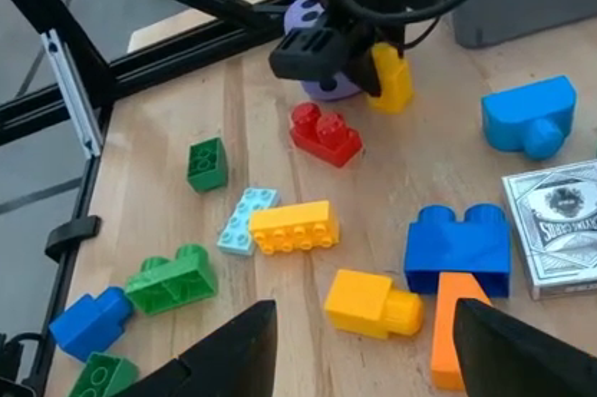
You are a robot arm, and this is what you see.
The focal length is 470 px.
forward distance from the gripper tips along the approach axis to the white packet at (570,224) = 0.180 meters
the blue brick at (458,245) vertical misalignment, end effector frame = 0.052 meters down
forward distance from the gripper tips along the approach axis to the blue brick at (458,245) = 0.177 meters
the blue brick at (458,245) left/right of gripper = Right
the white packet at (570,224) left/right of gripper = Right
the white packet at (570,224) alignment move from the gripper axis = 0.148 meters to the right, then 0.039 meters down
